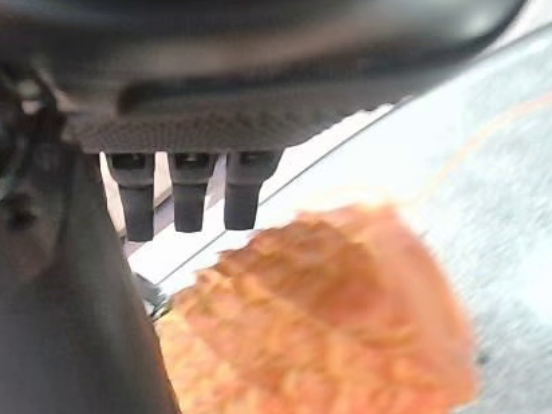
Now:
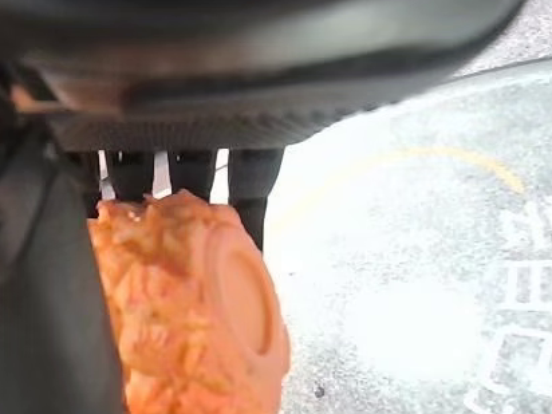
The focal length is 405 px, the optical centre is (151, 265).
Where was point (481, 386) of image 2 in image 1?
out of view
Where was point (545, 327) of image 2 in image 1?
out of view
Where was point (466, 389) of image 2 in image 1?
out of view
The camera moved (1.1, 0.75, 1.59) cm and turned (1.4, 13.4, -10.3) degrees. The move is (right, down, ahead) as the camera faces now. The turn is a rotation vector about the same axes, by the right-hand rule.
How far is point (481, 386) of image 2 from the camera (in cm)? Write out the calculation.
Match in image 1: out of view, so can't triangulate
Depth by eye ≈ 11.4 cm
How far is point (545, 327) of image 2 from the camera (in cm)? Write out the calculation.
Match in image 1: out of view, so can't triangulate
Depth by eye ≈ 11.4 cm
